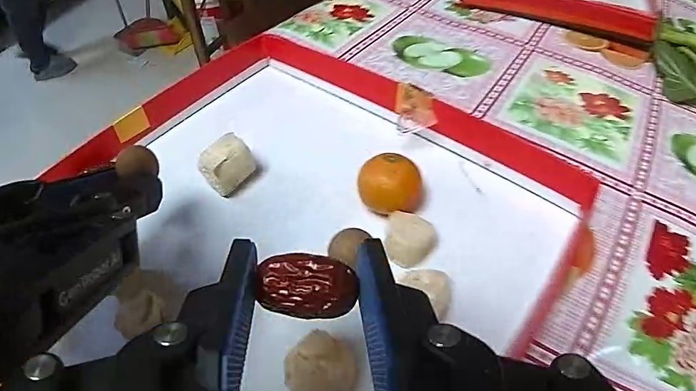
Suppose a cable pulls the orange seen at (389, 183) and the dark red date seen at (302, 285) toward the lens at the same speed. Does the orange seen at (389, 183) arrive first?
no
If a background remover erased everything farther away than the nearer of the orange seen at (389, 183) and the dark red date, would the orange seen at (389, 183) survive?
no
